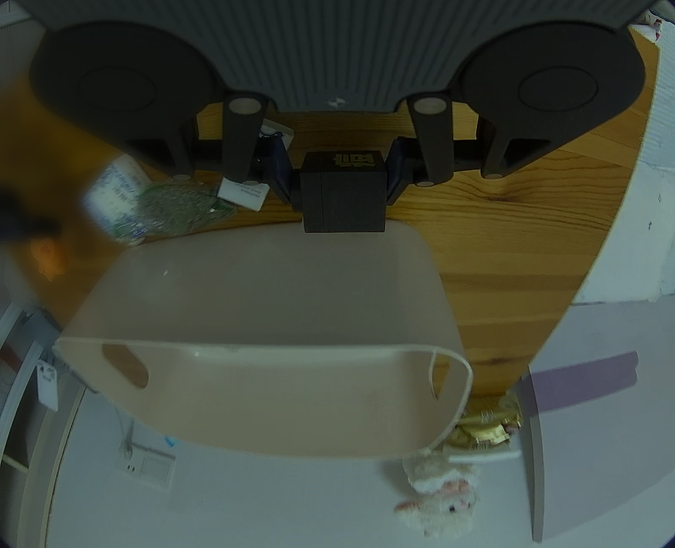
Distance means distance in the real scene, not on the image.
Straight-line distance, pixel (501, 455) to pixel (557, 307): 25.3 centimeters.
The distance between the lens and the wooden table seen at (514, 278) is 25.6 centimeters.
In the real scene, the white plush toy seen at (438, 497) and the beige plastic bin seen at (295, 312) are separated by 48.4 centimeters, point to point.
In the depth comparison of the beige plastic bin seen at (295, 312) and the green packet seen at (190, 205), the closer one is the beige plastic bin.
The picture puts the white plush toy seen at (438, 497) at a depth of 41.3 centimeters.
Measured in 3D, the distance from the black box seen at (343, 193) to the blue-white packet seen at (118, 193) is 17.4 centimeters.
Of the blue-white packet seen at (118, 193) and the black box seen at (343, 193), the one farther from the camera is the blue-white packet.
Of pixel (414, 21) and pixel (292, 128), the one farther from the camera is pixel (292, 128).
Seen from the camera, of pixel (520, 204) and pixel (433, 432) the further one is pixel (433, 432).
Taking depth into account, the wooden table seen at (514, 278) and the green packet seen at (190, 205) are 27.1 centimeters apart.
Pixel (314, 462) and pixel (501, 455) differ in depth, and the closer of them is pixel (501, 455).
